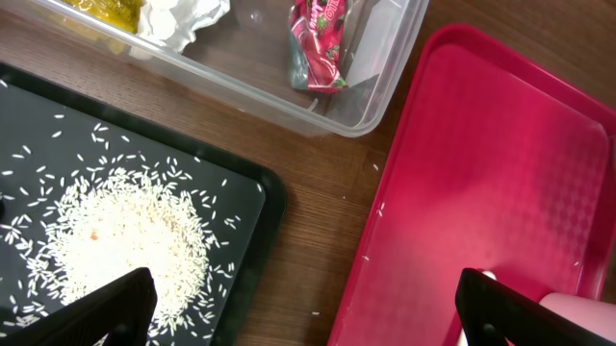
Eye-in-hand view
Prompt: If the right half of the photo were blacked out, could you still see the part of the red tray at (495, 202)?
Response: no

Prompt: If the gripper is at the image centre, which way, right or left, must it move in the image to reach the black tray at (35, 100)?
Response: left

